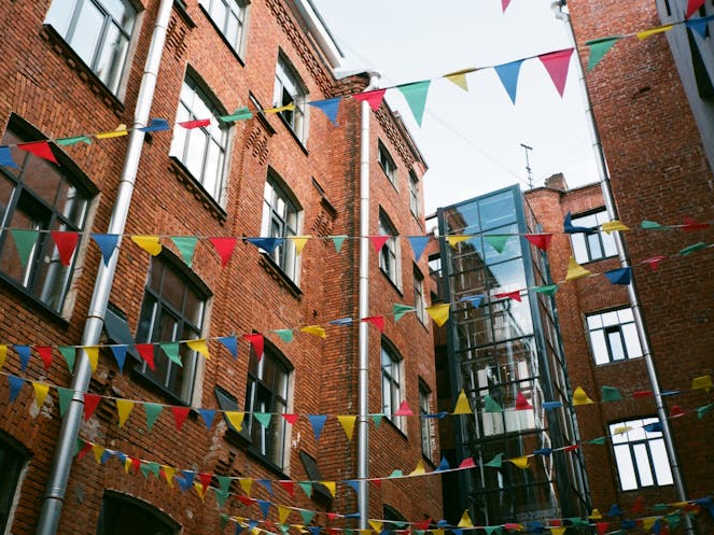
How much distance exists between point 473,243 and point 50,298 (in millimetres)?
14596

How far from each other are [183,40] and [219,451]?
6.19 metres

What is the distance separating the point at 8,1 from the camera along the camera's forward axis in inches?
313

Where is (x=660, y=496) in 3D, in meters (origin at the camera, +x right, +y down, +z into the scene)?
(8.02, 6.06, 19.43)

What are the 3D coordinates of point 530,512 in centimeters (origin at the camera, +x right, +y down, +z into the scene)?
(385, 545, 1630)

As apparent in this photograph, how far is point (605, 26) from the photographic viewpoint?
14070 millimetres

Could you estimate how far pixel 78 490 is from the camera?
720 centimetres

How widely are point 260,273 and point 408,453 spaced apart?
5.24 meters

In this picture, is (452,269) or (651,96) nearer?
(651,96)

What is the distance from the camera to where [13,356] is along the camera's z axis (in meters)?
6.83

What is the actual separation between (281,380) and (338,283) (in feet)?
9.26

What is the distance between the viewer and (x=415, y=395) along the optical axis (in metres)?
16.0

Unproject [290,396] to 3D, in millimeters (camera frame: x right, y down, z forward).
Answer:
(-1084, 2098, 11890)

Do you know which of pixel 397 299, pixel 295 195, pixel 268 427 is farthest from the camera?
pixel 397 299

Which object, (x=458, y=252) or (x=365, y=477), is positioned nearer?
(x=365, y=477)

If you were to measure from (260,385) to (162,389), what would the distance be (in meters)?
2.71

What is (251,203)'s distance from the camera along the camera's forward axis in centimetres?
1206

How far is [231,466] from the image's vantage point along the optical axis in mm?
9581

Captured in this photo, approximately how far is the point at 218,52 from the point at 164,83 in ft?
6.96

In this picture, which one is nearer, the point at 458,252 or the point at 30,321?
the point at 30,321

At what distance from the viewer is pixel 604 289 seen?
24098mm

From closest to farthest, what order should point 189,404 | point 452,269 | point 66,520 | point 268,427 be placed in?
point 66,520, point 189,404, point 268,427, point 452,269

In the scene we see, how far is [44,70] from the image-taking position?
8.24 meters
